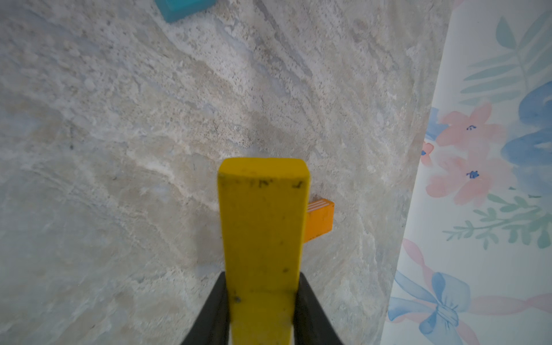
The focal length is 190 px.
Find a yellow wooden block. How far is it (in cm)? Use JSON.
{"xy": [263, 186], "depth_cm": 6.0}
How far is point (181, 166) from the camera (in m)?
0.12
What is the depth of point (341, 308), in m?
0.28
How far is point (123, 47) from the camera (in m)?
0.09
